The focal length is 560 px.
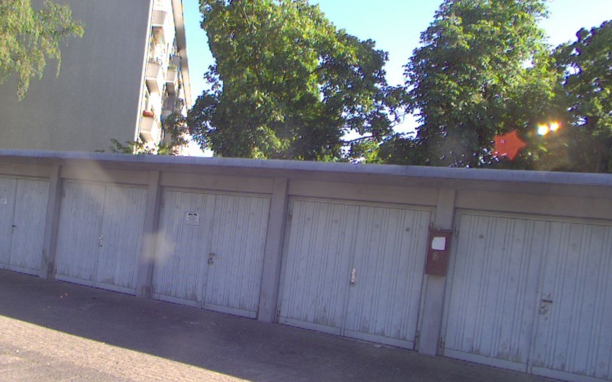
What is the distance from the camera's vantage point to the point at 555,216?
28.8 feet

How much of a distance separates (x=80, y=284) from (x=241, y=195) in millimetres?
4380

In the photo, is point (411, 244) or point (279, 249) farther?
point (279, 249)

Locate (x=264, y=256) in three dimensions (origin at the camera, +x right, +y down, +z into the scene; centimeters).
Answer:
(-77, 117, 1042)

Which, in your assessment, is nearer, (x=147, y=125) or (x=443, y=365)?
(x=443, y=365)

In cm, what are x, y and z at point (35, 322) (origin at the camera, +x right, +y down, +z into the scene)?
(-375, 174, 727)

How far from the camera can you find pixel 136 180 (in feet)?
37.9

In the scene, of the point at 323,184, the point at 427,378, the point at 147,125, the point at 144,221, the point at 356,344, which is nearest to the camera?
the point at 427,378

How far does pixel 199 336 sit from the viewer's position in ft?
27.0

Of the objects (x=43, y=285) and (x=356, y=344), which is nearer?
(x=356, y=344)

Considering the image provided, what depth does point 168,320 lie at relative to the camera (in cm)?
919

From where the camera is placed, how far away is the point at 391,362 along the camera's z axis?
26.9ft

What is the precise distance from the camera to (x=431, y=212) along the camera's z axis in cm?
944

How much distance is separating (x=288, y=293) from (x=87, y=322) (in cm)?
367

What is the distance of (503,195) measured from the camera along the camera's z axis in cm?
901

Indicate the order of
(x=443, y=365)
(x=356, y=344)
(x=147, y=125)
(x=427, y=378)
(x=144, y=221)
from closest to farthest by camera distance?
(x=427, y=378), (x=443, y=365), (x=356, y=344), (x=144, y=221), (x=147, y=125)

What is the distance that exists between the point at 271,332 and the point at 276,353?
1533 millimetres

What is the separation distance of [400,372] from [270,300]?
10.2ft

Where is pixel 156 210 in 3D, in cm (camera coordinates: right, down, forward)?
(-305, 37, 1128)

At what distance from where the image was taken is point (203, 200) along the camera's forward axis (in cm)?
1099

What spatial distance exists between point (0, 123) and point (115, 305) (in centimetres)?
2044

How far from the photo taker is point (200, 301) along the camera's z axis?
35.3 ft

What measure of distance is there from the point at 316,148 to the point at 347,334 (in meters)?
8.05
